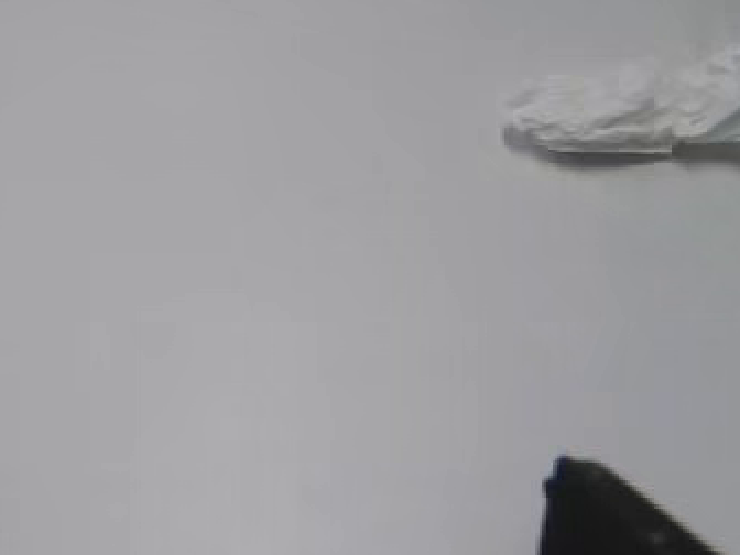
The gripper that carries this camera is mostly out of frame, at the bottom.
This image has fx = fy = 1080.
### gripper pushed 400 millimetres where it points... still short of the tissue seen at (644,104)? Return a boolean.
False

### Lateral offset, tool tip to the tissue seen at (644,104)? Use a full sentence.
The lateral offset of the tissue seen at (644,104) from the gripper fingertips is 14.9 centimetres right.

